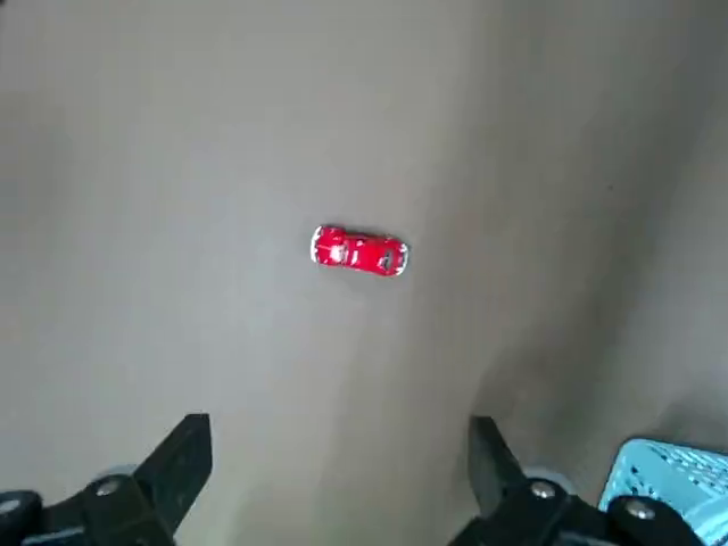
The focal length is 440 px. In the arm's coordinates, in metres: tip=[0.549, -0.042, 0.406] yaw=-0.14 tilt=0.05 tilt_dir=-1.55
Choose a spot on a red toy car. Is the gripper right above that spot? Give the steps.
Red toy car: pixel (380, 255)
Spot straight below the gripper: (362, 267)
Offset right in the picture ~ 0.022 m
Offset up in the picture ~ 0.015 m
Picture right, in the arm's axes = (cos(yaw), sin(yaw)) = (cos(-0.14), sin(-0.14)) = (0.990, -0.140)
Picture up, in the arm's axes = (-sin(yaw), cos(yaw)) = (0.140, 0.990)
Move = offset right * picture right + offset up * picture up = 0.022 * (0.990, -0.140) + 0.015 * (0.140, 0.990) = (0.024, 0.012) m
Goal = tip + move = (0.549, -0.042) + (0.024, 0.012) = (0.573, -0.030) m
Distance to move = sqrt(0.024**2 + 0.012**2) = 0.027 m
Lined up (within 0.02 m)? 0.027 >= 0.02, so no
